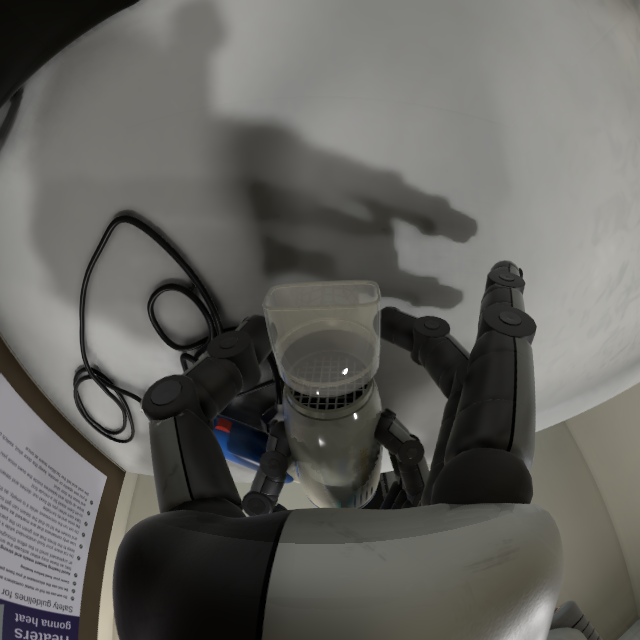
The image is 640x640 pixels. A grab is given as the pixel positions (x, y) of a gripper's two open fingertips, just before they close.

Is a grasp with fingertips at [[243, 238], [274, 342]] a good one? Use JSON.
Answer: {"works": false, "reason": "blocked"}

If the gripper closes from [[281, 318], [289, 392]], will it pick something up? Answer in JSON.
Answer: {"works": false, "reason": "misses"}

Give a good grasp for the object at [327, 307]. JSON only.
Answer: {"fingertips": [[315, 257], [323, 323]]}

